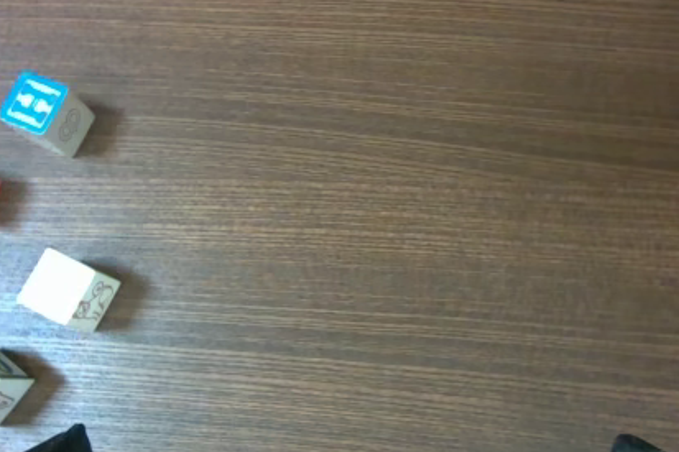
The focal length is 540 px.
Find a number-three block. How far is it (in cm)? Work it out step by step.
Pixel: (45, 110)
Edges: (33, 138), (64, 84)
Apparent size = √((64 - 33)² + (138 - 84)²) = 62 px
True size ≈ 3.4 cm
Distance from the camera = focal length × true size / apparent size = 540 × 3.4 / 62 = 29.6 cm
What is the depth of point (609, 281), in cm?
28.3
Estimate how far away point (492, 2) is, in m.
0.328
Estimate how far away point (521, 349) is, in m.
0.276
